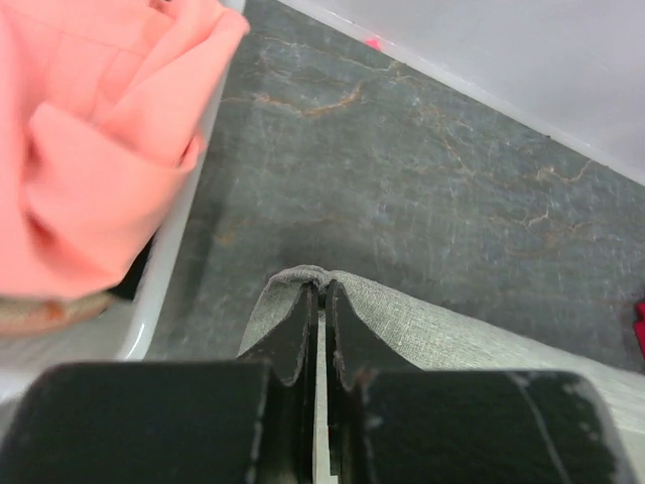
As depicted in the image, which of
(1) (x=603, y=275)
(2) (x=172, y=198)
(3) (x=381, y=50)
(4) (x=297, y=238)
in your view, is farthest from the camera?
(1) (x=603, y=275)

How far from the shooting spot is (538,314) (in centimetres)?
45.8

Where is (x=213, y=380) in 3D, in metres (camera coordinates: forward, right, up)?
(0.033, -0.010, -0.012)

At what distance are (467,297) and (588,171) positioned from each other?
0.877 feet

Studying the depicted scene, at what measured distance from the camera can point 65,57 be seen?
0.835 feet

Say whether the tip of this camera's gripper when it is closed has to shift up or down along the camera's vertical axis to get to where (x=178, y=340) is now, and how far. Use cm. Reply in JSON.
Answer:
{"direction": "down", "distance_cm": 6.4}

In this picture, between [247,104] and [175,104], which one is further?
[247,104]

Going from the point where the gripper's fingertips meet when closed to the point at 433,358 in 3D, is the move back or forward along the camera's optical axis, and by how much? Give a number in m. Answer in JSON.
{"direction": "forward", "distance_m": 0.087}

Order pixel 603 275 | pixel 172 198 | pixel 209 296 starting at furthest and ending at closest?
pixel 603 275
pixel 209 296
pixel 172 198

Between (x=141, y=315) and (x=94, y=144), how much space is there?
10.0cm

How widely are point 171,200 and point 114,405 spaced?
0.654 feet

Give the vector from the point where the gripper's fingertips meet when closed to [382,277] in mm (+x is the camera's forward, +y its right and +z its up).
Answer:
(255, 57, -16)

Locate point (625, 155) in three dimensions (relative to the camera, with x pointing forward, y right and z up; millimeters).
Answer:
(522, 398, 118)

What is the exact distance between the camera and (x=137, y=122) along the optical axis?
22.7 centimetres

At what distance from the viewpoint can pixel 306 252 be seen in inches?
15.12

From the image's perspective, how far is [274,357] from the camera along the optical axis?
8.2cm

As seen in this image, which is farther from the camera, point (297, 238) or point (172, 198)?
point (297, 238)

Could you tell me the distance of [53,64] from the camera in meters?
0.252

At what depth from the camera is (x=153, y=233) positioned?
22.9 centimetres

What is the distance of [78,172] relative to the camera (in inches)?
8.39

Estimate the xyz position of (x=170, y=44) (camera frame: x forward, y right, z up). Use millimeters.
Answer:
(251, -101, 128)

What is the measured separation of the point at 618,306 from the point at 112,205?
0.577 m

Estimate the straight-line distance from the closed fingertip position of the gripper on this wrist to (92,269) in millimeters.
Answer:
148

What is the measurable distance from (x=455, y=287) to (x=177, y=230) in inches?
11.89

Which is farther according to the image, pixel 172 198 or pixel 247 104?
pixel 247 104

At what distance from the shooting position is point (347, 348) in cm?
8.7

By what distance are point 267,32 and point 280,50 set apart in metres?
0.023
